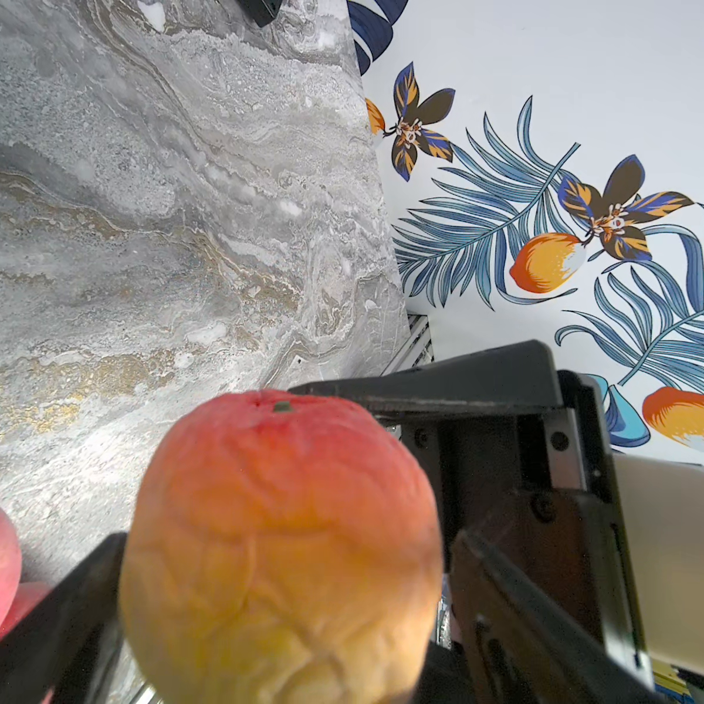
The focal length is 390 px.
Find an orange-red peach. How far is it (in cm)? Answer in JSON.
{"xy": [278, 548], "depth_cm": 6.5}
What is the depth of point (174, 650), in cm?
6.5
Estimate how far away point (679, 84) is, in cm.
38.7
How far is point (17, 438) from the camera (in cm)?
22.0
